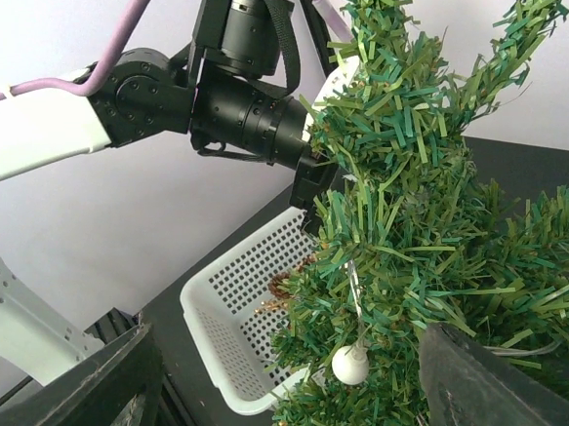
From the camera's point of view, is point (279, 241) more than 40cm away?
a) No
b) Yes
b) Yes
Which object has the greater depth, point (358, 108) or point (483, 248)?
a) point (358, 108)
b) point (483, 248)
b) point (483, 248)
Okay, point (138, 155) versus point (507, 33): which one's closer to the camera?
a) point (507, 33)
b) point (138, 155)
a) point (507, 33)
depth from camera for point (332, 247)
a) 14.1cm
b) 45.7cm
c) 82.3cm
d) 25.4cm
a) 14.1cm
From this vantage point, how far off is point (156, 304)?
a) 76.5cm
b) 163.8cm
a) 76.5cm
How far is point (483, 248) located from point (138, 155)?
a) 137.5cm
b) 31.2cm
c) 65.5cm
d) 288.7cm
c) 65.5cm
